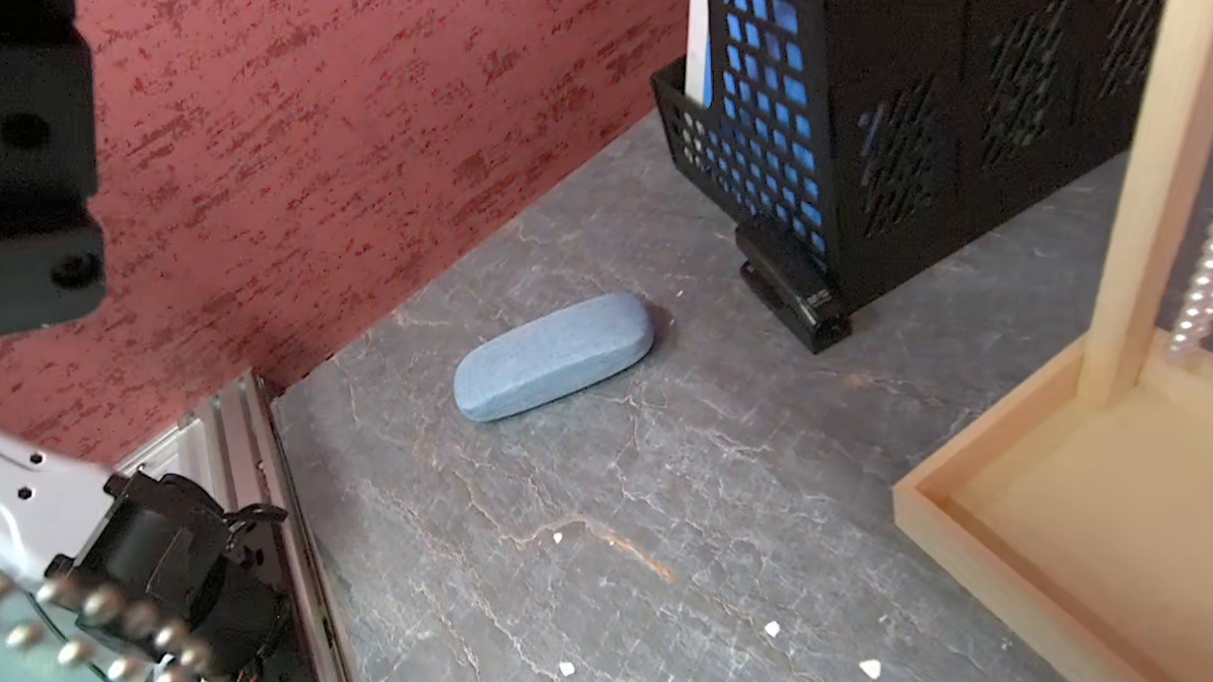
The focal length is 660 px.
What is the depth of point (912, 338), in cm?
42.5
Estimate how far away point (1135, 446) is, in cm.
33.4
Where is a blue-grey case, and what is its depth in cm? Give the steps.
Pixel: (551, 356)
Opposite edges: (540, 316), (572, 394)
Size in pixels = √((572 − 540)² + (394 − 316)²) = 84 px
Actual size ≈ 6.3 cm
Distance from the camera = focal length × actual size / size in pixels = 660 × 6.3 / 84 = 49.5 cm
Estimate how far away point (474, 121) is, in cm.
69.6
